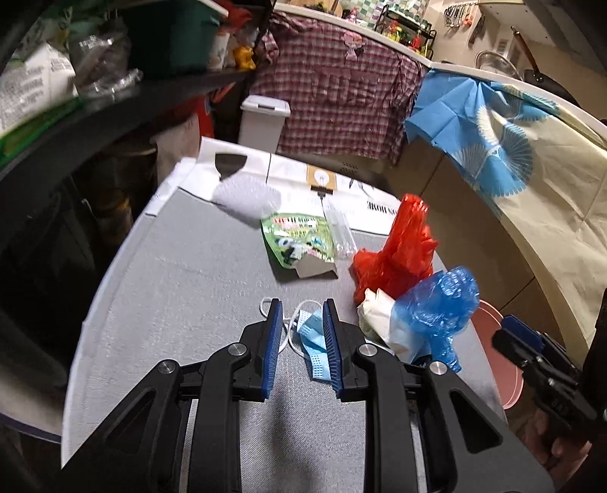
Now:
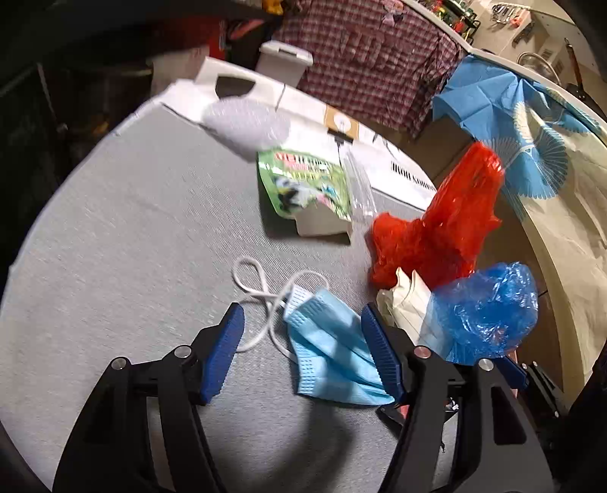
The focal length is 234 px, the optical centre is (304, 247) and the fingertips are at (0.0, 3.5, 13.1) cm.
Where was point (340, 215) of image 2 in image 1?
[325, 259]
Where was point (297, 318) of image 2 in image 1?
[305, 330]
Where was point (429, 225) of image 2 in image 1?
[388, 254]
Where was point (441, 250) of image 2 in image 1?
[400, 269]
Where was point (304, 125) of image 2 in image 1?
[291, 187]
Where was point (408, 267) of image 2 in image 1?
[378, 286]
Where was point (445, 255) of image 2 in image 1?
[404, 272]
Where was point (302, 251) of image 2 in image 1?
[304, 288]
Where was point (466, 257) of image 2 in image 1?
[413, 272]
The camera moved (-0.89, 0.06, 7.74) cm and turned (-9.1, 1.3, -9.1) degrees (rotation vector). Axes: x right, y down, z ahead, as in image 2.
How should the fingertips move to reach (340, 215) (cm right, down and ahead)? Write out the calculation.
In image 1: (325, 259)
Lens distortion: small
Without the rotation = (325, 259) rotated by (9.1, -1.3, 9.1) degrees = (321, 225)
Shift in x = 321 − 340 = -19 px
Pixels from centre = 321 − 304 = 17 px
Depth = (focal length × move right − pixels from centre × move ahead) ÷ shift = (234 × (-0.89) − 17 × 7.74) ÷ (-19) = (-208.26 − 131.58) ÷ (-19) = -339.84 ÷ (-19) = 17.9 cm
Right of the camera = (x − centre x) × depth ÷ focal length = (340 − 304) × 17.9 ÷ 234 = 2.8 cm
Down from the camera = (y − centre y) × depth ÷ focal length = (215 − 247) × 17.9 ÷ 234 = -2.4 cm
Offset = (right, down, depth) − fingertips = (2.8, -2.4, 17.9) − (0.0, 3.5, 13.1) = (2.8, -5.9, 4.8) cm
Would the fingertips close on that exact spot? no
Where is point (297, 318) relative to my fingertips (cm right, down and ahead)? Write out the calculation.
In image 1: (305, 330)
Lens distortion: too large to triangulate
Estimated depth ≈ 11.9 cm
Right of the camera ≈ -0.3 cm
Down from the camera ≈ 3.8 cm
Offset = (right, down, depth) − fingertips = (-0.3, 3.8, 11.9) − (0.0, 3.5, 13.1) = (-0.3, 0.3, -1.2) cm
Would the fingertips close on that exact spot? yes
